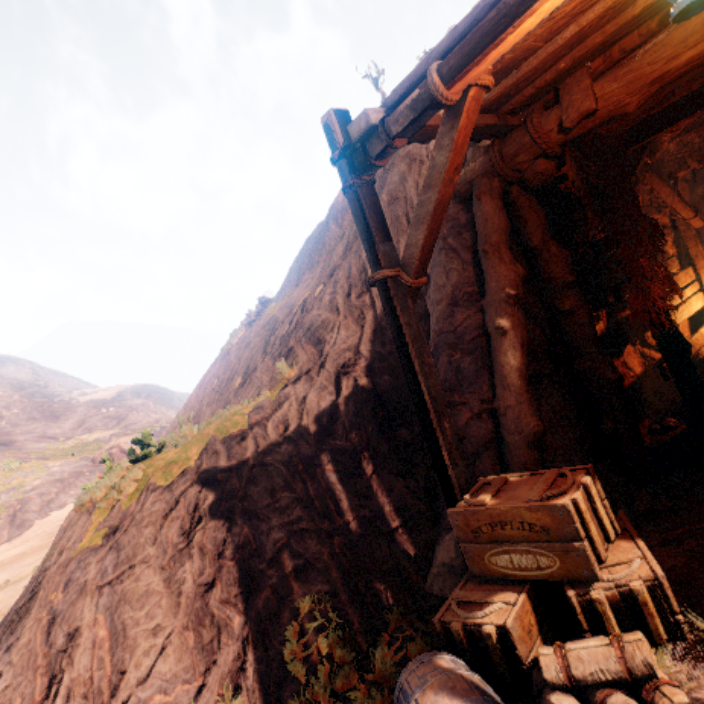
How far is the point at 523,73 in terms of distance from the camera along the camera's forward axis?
4.37 meters

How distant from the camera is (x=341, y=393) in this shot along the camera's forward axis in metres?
7.11

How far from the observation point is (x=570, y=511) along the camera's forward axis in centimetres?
359

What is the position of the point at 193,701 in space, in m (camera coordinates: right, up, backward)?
(-1.37, -2.99, -4.40)

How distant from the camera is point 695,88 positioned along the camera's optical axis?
20.8 feet

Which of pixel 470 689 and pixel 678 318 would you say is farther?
pixel 678 318

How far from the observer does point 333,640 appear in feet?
15.3

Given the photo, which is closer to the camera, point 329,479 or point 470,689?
point 470,689

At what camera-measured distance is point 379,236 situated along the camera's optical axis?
444 cm

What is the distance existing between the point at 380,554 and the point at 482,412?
190 cm

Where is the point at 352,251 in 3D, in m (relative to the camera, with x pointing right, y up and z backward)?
(0.00, 2.05, -9.63)

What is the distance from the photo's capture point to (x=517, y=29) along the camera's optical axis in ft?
9.60

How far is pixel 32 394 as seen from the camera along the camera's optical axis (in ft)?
206

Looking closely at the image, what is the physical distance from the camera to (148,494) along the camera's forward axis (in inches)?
246

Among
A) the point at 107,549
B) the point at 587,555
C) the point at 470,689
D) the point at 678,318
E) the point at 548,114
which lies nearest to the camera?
the point at 470,689

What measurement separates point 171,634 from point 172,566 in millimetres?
680

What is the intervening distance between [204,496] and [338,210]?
8950 mm

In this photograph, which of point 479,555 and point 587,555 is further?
point 479,555

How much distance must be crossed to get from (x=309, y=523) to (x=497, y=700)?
2713mm

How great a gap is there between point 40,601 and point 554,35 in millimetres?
7560

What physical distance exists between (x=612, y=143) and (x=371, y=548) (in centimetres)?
618

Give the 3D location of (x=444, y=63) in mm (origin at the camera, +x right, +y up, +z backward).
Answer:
(662, 2069, -3340)

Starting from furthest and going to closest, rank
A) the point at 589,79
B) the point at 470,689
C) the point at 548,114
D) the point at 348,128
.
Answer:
the point at 548,114, the point at 589,79, the point at 348,128, the point at 470,689
